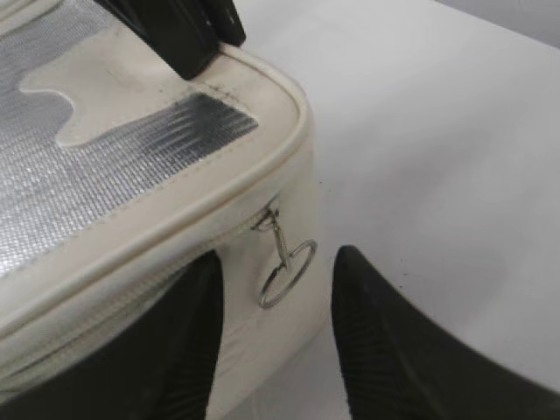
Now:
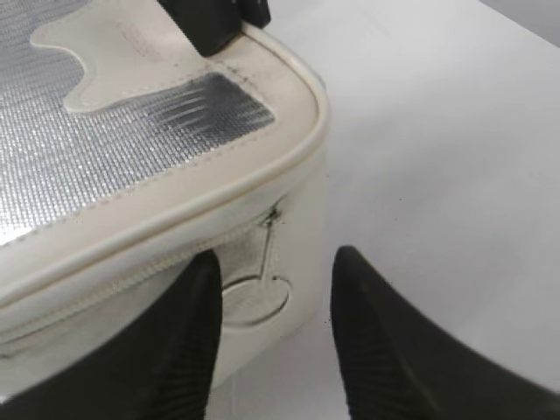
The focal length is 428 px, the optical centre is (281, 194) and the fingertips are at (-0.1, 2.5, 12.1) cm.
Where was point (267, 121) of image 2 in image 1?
[251, 127]
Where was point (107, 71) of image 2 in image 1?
[95, 105]
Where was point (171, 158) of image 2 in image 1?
[162, 174]
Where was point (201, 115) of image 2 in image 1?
[188, 131]
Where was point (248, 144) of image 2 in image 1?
[235, 150]
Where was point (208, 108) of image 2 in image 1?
[194, 124]
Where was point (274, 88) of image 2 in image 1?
[255, 98]
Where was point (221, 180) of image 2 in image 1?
[215, 184]
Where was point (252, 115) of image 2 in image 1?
[236, 124]
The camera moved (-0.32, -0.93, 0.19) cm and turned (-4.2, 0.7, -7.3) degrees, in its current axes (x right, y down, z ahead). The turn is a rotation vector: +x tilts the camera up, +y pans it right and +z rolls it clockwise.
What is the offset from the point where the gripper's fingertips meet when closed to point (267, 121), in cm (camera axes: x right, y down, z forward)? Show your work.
Same point in image 1: (251, 127)
Lens distortion: small
Without the rotation = (251, 127) rotated by (4.2, -0.7, 7.3) degrees = (256, 91)
Shift in y = 91 − 121 = -30 px
Pixels from centre = 91 − 194 = -103 px
Depth = (focal length × move down − pixels from centre × move ahead) ÷ shift = (428 × (-0.93) − (-103) × 0.19) ÷ (-30) = (-398.04 − (-19.57)) ÷ (-30) = -378.47 ÷ (-30) = 12.6 cm
Right of the camera = (x − centre x) × depth ÷ focal length = (267 − 281) × 12.6 ÷ 428 = -0.4 cm
Down from the camera = (y − centre y) × depth ÷ focal length = (121 − 194) × 12.6 ÷ 428 = -2.1 cm
Offset = (right, down, depth) − fingertips = (-0.4, -2.1, 12.6) − (-0.1, 2.5, 12.1) = (-0.3, -4.6, 0.5) cm
Would closing now pinch that exact spot? no
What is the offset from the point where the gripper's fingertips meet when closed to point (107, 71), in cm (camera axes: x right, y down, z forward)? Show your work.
Same point in image 1: (95, 105)
Lens distortion: small
Without the rotation = (95, 105) rotated by (4.2, -0.7, 7.3) degrees = (100, 47)
Shift in y = 47 − 71 = -24 px
Pixels from centre = 47 − 194 = -147 px
Depth = (focal length × move down − pixels from centre × move ahead) ÷ shift = (428 × (-0.93) − (-147) × 0.19) ÷ (-24) = (-398.04 − (-27.93)) ÷ (-24) = -370.11 ÷ (-24) = 15.4 cm
Right of the camera = (x − centre x) × depth ÷ focal length = (107 − 281) × 15.4 ÷ 428 = -6.3 cm
Down from the camera = (y − centre y) × depth ÷ focal length = (71 − 194) × 15.4 ÷ 428 = -4.4 cm
Offset = (right, down, depth) − fingertips = (-6.3, -4.4, 15.4) − (-0.1, 2.5, 12.1) = (-6.2, -6.9, 3.3) cm
Would closing now pinch that exact spot? no
